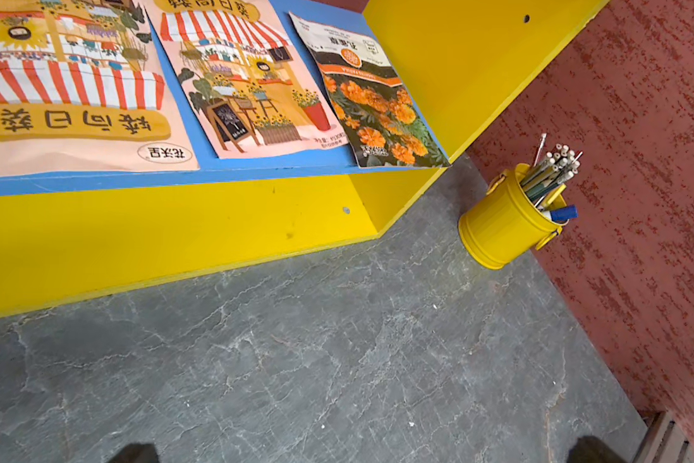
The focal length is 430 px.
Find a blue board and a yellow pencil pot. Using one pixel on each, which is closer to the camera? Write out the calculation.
Blue board: at (73, 181), depth ≈ 21.7 cm
Yellow pencil pot: at (503, 226), depth ≈ 56.3 cm
Depths: 21.7 < 56.3
Closer: blue board
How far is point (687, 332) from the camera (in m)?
0.619
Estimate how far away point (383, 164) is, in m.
0.348
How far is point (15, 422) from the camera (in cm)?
26.2
